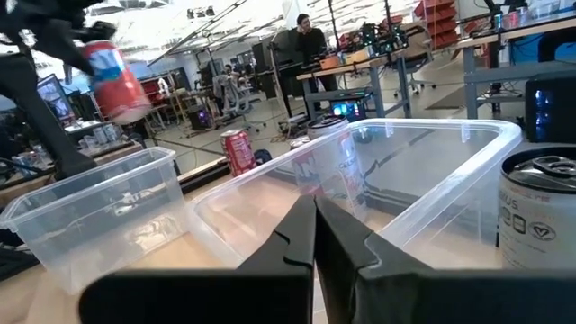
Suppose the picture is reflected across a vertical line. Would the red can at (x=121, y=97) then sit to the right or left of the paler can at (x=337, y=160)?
Right.
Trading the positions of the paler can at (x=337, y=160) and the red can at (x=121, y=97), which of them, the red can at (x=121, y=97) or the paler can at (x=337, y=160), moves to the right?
The red can.
